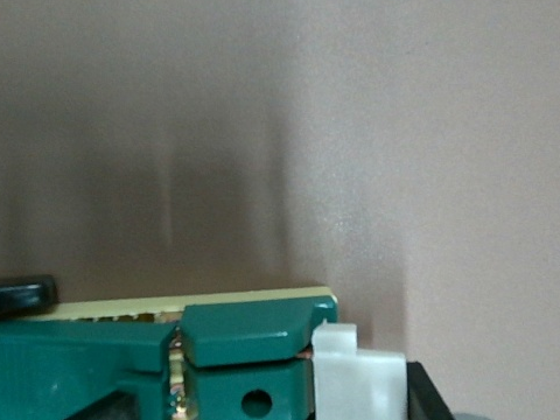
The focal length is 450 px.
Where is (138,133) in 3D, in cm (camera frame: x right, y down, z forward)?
(-5.2, -2.8, 16.7)

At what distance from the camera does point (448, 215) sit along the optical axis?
0.581 feet

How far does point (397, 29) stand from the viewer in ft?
0.56

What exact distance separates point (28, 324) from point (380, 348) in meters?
0.13

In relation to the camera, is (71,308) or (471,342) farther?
(471,342)

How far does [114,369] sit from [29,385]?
27mm

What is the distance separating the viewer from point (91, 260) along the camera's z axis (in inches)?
6.59

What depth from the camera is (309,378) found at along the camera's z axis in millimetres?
130

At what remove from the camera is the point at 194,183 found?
0.17 m

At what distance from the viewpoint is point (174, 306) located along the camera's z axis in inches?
6.21

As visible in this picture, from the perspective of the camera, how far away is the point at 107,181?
0.17 meters

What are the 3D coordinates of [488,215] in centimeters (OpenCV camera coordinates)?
(8.4, 0.2, 17.8)

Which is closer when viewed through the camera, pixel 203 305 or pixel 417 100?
pixel 203 305

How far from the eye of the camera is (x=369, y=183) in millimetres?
174

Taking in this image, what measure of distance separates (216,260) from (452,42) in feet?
0.41

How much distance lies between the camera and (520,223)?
18.0 centimetres

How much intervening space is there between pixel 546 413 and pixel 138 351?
16.8cm

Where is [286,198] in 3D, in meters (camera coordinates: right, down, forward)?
(0.003, -0.004, 0.172)

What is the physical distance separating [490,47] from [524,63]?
0.61 inches

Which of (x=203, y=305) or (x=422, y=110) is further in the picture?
(x=422, y=110)

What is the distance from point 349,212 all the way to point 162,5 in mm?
103
